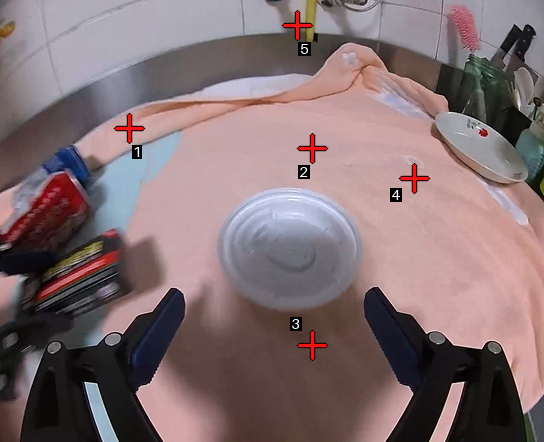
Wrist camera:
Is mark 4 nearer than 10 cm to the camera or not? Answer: no
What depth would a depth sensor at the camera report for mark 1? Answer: 28.8 cm
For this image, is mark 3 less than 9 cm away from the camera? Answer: no
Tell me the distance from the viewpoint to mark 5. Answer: 32.7 cm
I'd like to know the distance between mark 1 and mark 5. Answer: 34.5 cm
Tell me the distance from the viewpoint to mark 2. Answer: 25.5 cm
